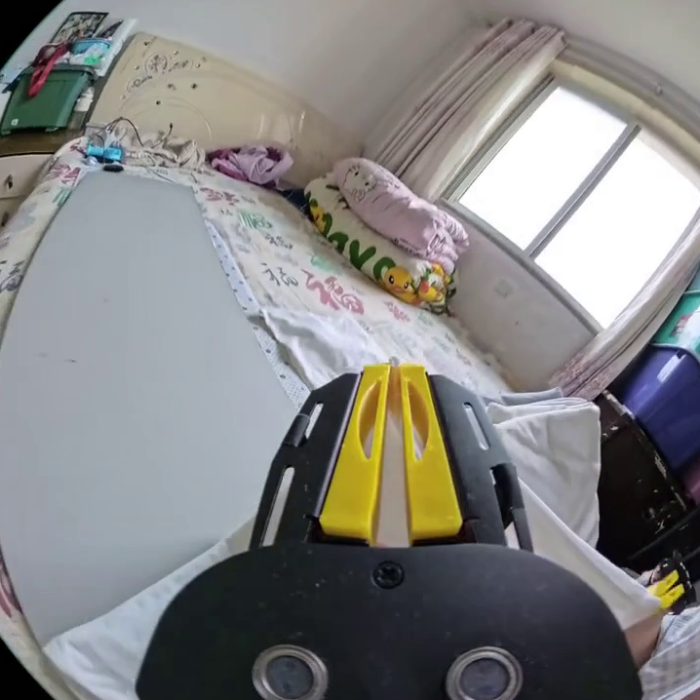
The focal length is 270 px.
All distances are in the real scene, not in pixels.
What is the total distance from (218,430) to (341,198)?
1.444 metres

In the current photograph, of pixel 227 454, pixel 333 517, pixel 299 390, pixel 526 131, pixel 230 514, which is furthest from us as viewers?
pixel 526 131

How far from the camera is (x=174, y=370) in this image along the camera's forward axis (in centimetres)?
37.0

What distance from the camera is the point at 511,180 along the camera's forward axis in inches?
59.50

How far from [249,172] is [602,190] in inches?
87.72

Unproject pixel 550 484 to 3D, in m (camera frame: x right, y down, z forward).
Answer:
(0.313, 0.217, 0.328)

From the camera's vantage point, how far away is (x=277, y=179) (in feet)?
5.110

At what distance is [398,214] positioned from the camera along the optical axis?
3.806ft

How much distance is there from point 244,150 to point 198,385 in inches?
66.60

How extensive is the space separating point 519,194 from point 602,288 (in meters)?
0.865

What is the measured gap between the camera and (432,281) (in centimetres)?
125.8

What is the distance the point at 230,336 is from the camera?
0.489 m

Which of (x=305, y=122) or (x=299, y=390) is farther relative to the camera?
(x=305, y=122)

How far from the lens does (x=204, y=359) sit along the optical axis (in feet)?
1.377

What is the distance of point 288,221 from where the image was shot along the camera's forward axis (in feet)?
4.061

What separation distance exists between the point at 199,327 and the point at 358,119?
7.301 ft

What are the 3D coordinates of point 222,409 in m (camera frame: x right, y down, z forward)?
(-0.185, 0.083, 0.372)

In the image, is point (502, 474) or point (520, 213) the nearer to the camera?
point (502, 474)

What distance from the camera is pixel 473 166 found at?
1640mm

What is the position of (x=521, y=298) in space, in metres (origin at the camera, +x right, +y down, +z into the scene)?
(0.994, -0.312, 1.389)

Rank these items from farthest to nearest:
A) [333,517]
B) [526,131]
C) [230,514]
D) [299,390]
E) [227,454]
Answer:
[526,131]
[299,390]
[227,454]
[230,514]
[333,517]

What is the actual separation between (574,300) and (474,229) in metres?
0.771
